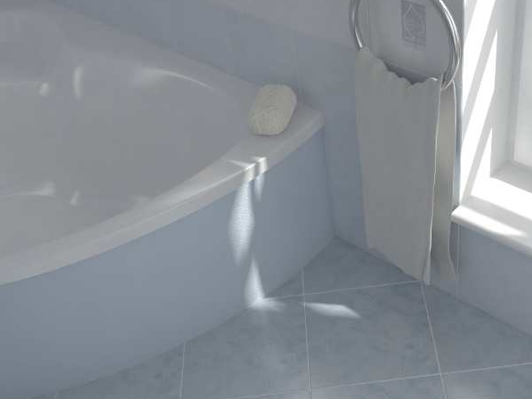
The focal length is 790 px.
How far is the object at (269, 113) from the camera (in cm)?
204.5
